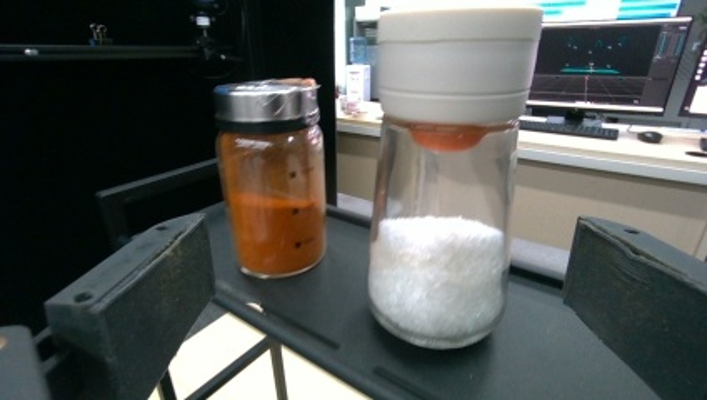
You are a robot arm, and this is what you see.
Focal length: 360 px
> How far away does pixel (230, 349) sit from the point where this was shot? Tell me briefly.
56 cm.
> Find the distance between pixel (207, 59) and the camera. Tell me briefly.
It's 121 cm away.
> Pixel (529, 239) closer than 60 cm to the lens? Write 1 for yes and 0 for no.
0
